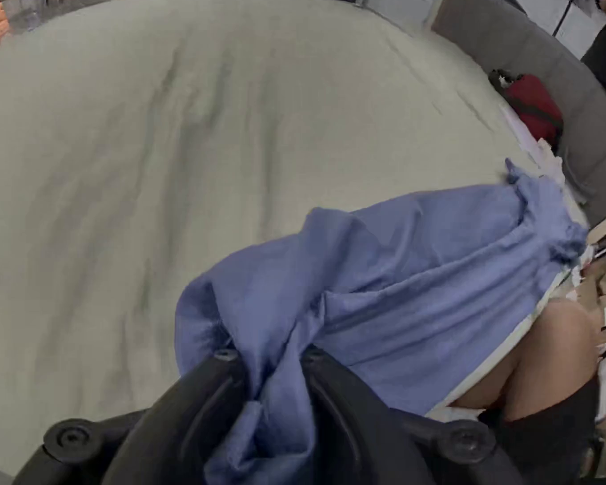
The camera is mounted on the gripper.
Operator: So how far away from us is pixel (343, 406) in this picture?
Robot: 7.3 centimetres from the camera.
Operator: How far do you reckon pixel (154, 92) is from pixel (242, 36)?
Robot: Approximately 21.5 centimetres.
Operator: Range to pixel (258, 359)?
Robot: 10.4 centimetres.
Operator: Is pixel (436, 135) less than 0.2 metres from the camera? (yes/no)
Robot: No
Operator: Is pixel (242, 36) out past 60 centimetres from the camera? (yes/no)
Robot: No
